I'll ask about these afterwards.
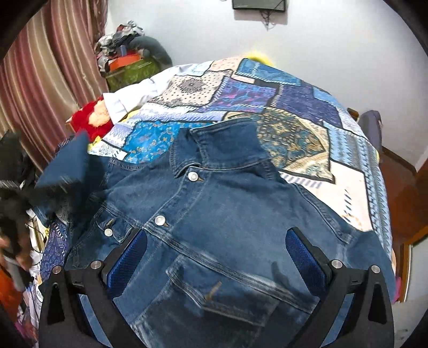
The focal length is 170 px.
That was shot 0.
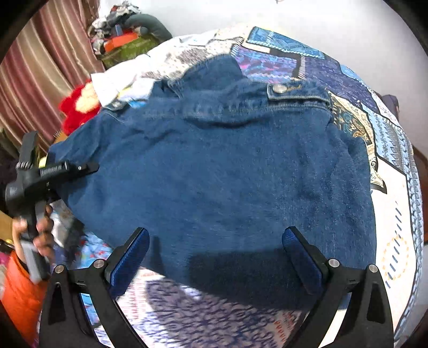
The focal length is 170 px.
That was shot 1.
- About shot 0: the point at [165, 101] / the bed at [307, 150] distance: 49 centimeters.
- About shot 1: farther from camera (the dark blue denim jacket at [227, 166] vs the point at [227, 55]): The point at [227, 55].
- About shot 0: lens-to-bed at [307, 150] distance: 28 centimeters.
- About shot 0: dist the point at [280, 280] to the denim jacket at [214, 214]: 13 centimeters.
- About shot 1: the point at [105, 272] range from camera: 6 centimeters.
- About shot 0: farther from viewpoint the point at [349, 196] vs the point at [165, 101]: The point at [165, 101].
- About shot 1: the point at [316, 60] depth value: 32 centimeters.
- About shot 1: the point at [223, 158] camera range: 18 centimeters.
